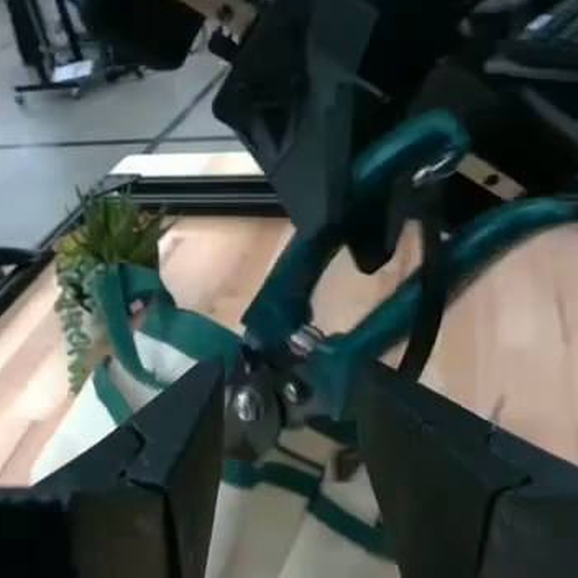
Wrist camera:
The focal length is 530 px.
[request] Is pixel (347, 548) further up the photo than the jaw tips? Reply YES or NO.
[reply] NO.
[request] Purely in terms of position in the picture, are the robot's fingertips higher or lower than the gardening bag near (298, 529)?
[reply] Higher.
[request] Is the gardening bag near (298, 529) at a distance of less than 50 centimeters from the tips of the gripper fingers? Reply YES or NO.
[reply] YES.
